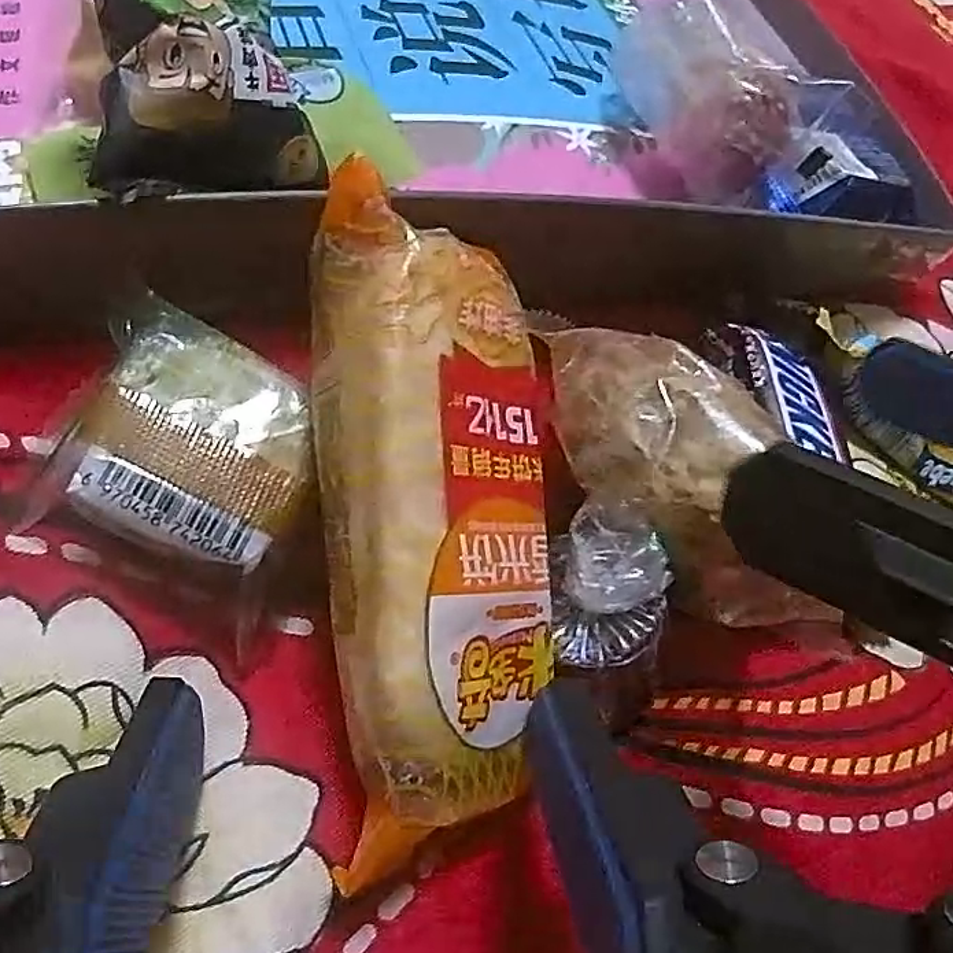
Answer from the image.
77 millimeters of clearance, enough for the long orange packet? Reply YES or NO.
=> YES
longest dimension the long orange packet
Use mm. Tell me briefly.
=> Best guess, 86 millimeters.
